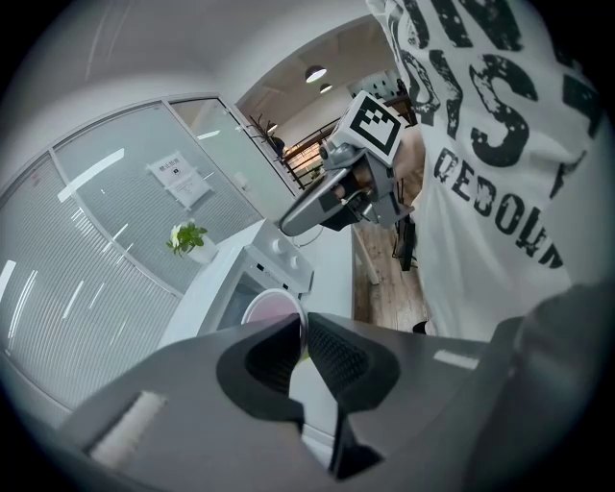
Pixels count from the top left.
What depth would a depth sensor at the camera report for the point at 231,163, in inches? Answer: 56.2
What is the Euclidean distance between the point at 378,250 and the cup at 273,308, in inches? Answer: 52.4
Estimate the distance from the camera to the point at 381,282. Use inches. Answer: 41.4
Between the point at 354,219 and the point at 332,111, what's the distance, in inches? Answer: 156.0
